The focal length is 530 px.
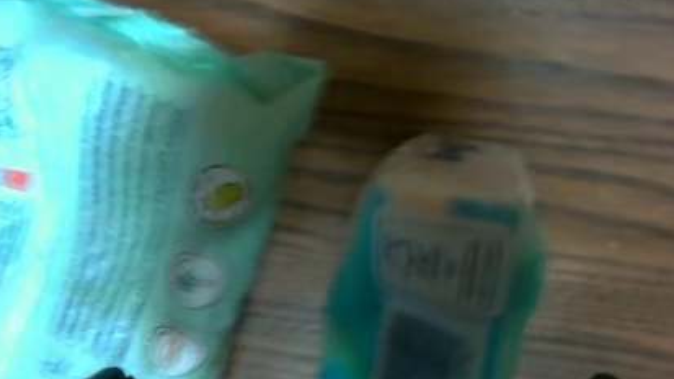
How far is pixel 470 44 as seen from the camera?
0.11 m

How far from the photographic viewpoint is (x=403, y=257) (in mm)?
76

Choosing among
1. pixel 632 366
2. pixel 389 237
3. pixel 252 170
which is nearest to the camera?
pixel 389 237

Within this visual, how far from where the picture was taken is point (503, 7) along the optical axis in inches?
4.37

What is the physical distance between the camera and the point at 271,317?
0.447ft

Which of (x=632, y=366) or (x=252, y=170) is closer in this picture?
(x=252, y=170)

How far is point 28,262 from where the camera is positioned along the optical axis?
11.8 cm

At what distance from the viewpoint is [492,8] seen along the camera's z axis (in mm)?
111

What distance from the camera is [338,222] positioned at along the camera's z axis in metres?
0.13

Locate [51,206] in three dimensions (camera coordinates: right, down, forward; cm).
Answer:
(-5.9, 0.4, 11.4)

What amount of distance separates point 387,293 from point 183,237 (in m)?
0.05

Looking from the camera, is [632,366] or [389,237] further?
[632,366]

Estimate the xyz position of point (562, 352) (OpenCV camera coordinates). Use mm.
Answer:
(55, 40, 125)

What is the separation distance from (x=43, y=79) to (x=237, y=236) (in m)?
0.04

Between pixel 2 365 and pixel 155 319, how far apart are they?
42mm

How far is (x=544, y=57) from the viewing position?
0.11 metres

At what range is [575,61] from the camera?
11.0cm

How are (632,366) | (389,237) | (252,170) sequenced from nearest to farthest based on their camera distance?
1. (389,237)
2. (252,170)
3. (632,366)

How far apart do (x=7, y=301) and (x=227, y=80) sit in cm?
7.3

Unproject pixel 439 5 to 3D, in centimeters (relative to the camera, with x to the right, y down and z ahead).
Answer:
(2.2, -3.9, 11.3)

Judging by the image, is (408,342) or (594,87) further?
(594,87)

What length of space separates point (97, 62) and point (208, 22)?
0.03 meters
